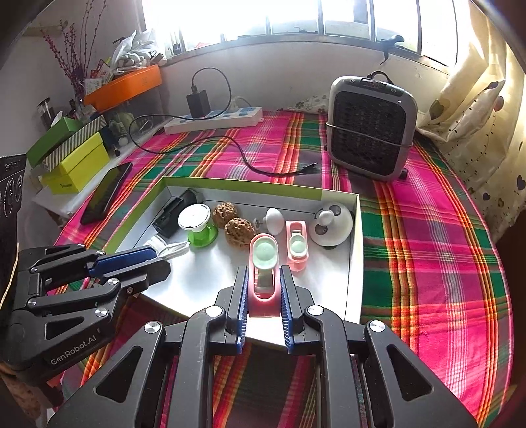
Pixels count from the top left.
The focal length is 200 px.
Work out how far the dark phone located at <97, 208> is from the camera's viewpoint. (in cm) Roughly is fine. 27
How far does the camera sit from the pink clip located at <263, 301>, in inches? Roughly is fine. 4
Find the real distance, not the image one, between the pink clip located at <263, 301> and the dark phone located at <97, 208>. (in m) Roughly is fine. 0.34
